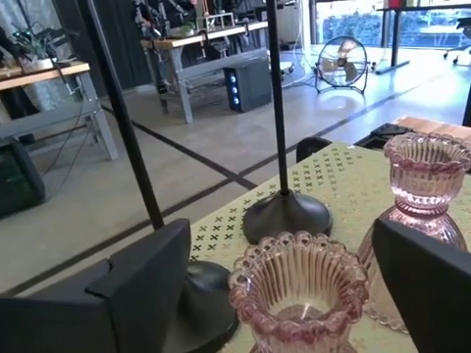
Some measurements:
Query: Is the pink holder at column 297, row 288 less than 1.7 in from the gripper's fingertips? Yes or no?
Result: Yes
